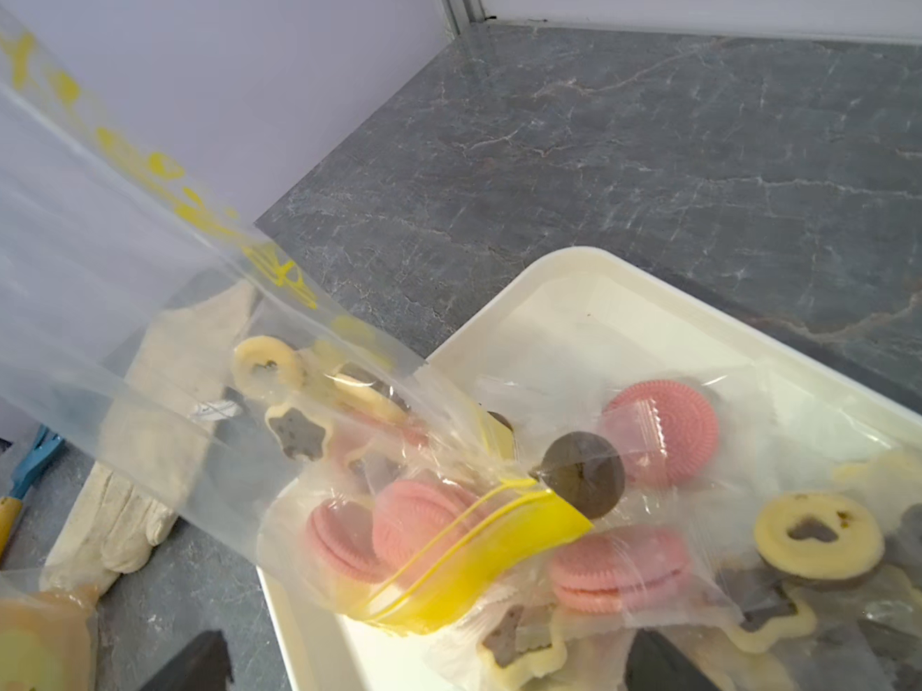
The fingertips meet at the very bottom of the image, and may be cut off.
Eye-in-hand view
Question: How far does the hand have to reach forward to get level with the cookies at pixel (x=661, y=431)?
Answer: 10.1 centimeters

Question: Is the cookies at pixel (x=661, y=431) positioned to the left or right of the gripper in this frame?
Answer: right

